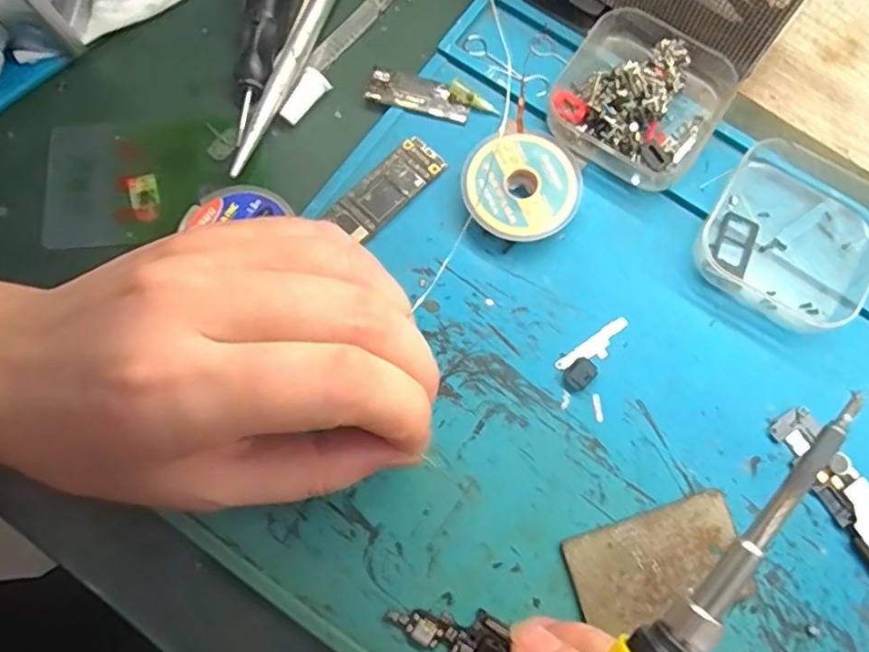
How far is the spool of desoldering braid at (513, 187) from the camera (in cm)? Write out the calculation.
Edges: (460, 185), (581, 185)
True size ≈ 4.7 cm
Apparent size = 581 - 460 = 121 px
Focal length ≈ 590 px
Depth = focal length × true size / apparent size = 590 × 4.7 / 121 = 22.9 cm
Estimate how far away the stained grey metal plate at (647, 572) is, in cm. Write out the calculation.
Edges: (572, 589), (736, 533)
True size ≈ 6.0 cm
Apparent size = √((736 - 572)² + (589 - 533)²) = 173 px
Depth = focal length × true size / apparent size = 590 × 6.0 / 173 = 20.5 cm
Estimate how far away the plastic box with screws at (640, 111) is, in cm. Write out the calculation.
Edges: (569, 60), (708, 140)
True size ≈ 6.5 cm
Apparent size = √((708 - 569)² + (140 - 60)²) = 160 px
Depth = focal length × true size / apparent size = 590 × 6.5 / 160 = 24.0 cm
